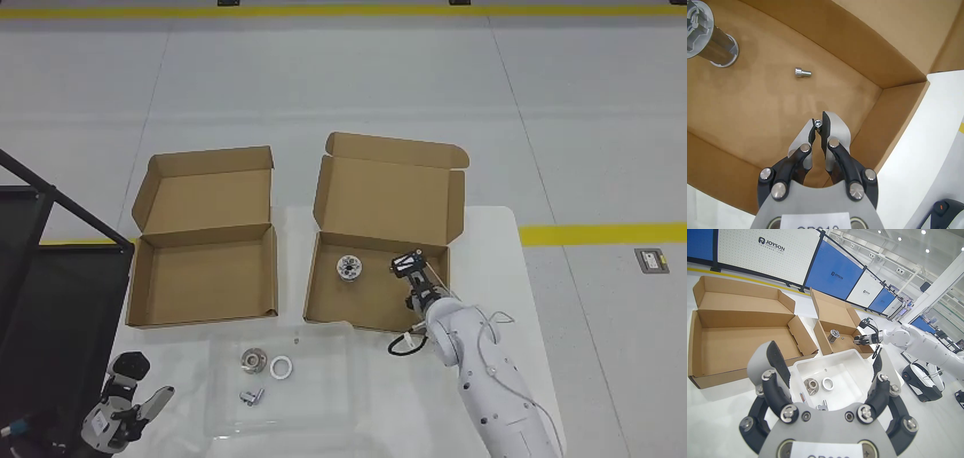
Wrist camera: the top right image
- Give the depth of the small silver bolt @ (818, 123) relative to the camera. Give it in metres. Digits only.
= 0.119
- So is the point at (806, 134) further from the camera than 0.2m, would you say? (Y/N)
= N.
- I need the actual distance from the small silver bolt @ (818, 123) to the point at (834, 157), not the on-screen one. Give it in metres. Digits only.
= 0.045
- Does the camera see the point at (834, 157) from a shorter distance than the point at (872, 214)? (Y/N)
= N.
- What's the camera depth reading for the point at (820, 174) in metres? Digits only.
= 0.167
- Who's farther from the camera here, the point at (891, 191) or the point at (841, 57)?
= point at (891, 191)
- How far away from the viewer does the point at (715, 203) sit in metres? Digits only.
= 0.161
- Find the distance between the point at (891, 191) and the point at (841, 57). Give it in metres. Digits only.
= 0.255
